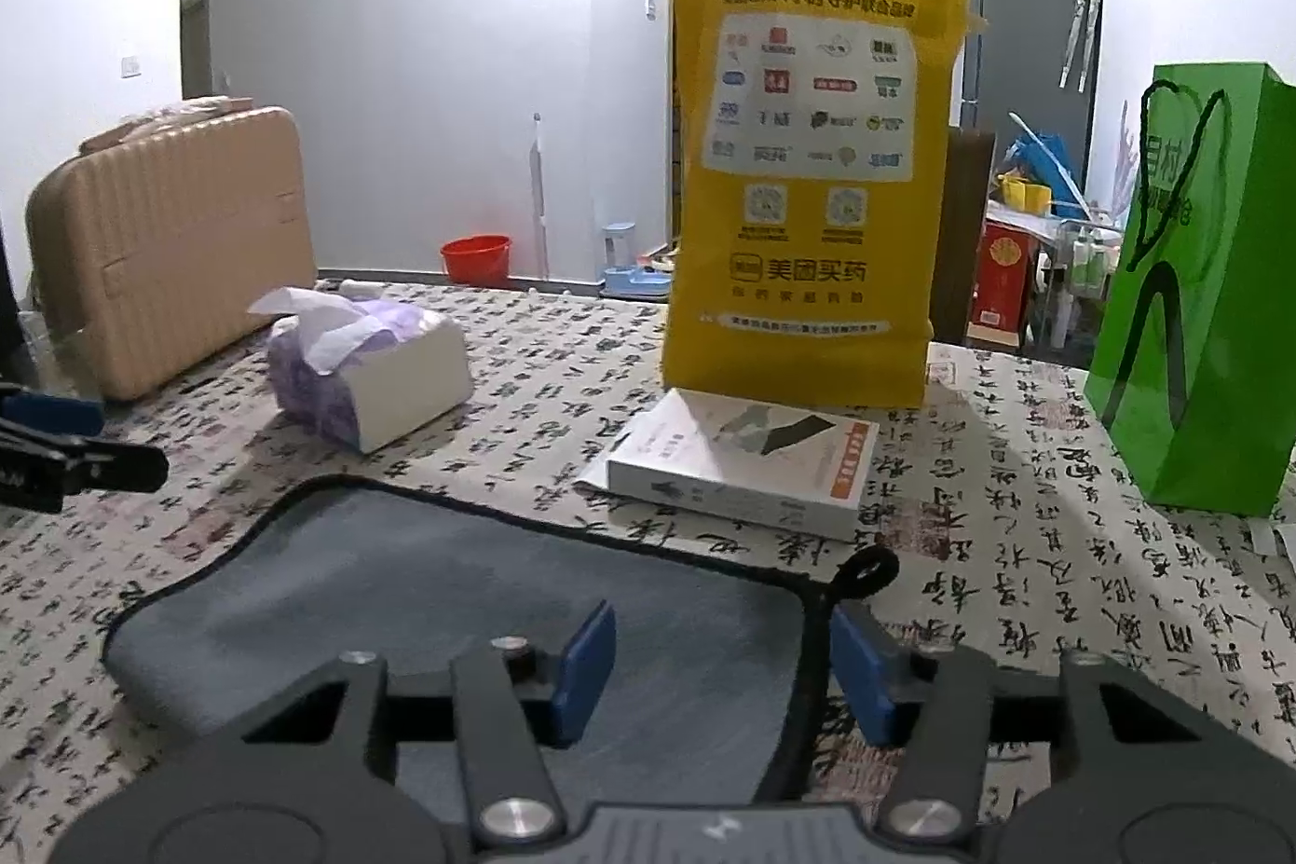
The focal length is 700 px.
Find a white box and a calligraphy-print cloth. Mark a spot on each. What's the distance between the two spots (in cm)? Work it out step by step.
White box: at (782, 467), depth: about 35.7 cm
Calligraphy-print cloth: at (1020, 529), depth: about 34.9 cm
Offset in the image plane: about 13.4 cm
Depth offset = 35.7 - 34.9 = 0.8 cm
Straight-line distance = sqrt(offset in the image plane^2 + depth offset^2) = sqrt(13.4^2 + 0.8^2) = 13.4 cm
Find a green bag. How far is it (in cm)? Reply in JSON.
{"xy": [1237, 226], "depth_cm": 28.2}
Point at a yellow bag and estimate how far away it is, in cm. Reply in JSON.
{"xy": [818, 42], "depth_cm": 32.1}
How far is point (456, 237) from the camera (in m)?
2.955
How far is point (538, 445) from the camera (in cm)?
41.8
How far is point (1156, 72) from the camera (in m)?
0.373
